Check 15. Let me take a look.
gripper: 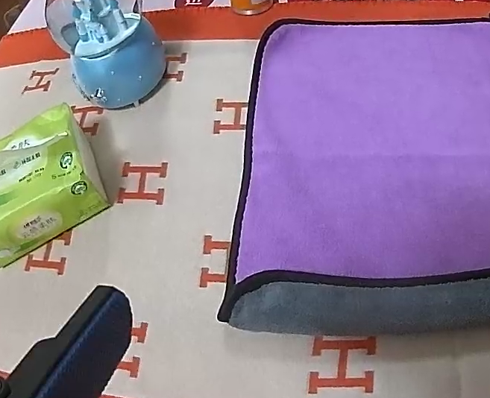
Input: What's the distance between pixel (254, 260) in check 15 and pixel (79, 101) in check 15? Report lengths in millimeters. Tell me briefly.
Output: roughly 288 millimeters
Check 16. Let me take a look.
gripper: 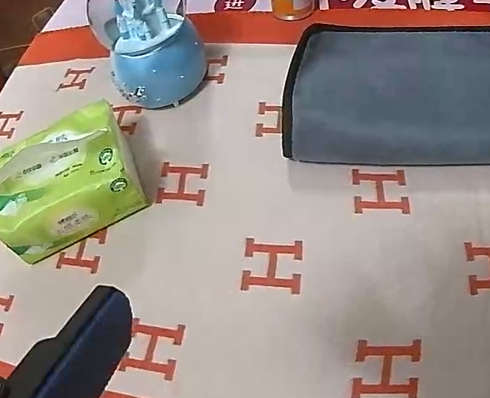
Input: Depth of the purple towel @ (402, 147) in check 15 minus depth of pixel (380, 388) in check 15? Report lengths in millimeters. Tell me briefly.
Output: Approximately 92 millimeters.
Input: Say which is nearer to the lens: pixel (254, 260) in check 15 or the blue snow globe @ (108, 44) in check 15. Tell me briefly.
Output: Pixel (254, 260) in check 15 sits closer.
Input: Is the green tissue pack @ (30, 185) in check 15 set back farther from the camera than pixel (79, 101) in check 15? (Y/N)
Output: N
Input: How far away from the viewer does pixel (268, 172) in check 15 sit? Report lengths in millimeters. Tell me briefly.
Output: Pixel (268, 172) in check 15 sits about 399 millimeters away.
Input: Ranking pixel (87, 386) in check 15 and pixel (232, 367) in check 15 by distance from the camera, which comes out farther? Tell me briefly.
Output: Pixel (232, 367) in check 15 is the farther one.
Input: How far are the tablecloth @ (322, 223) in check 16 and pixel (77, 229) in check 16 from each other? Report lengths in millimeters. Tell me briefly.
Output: It comes to 211 millimeters.
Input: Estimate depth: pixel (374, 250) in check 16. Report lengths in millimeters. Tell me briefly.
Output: Around 348 millimeters.
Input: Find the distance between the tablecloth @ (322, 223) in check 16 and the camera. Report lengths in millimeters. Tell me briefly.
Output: Roughly 370 millimeters from the viewpoint.
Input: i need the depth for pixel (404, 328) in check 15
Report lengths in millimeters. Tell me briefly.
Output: Approximately 303 millimeters.
